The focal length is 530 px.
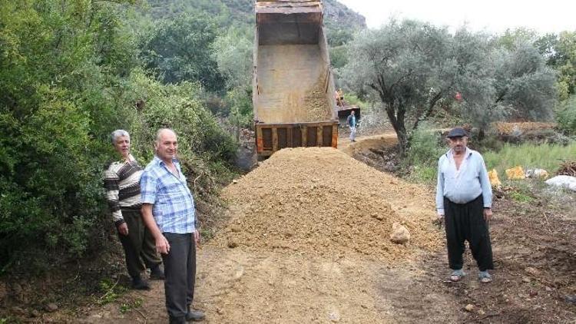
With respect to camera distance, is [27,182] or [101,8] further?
[101,8]

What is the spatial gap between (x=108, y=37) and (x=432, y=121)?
53.9 ft

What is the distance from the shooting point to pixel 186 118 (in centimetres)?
1098

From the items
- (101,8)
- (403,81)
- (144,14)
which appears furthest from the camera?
(144,14)

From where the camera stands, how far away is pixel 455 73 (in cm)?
1653

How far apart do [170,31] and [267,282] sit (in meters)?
22.3

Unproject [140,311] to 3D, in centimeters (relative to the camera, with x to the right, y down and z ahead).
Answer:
(-118, 119, 425)

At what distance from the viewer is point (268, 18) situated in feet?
43.0

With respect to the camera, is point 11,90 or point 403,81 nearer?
point 11,90

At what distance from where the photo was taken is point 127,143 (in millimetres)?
4492

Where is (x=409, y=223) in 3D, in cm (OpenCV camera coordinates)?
(158, 80, 692)

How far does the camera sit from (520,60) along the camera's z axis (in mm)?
20891

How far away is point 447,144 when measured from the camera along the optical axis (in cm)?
1745

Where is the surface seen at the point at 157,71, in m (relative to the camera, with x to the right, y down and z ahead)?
(-5.95, -4.13, 24.17)

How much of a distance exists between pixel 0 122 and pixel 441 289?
160 inches

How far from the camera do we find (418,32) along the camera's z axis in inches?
674

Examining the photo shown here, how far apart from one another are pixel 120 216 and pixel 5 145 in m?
1.06

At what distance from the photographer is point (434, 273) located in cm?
561

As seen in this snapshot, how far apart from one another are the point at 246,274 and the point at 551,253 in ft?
10.7

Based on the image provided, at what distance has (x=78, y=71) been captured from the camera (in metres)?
4.34

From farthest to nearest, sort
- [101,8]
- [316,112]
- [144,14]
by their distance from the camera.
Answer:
[144,14], [316,112], [101,8]

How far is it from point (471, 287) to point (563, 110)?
19.2 meters

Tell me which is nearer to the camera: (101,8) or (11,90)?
(11,90)
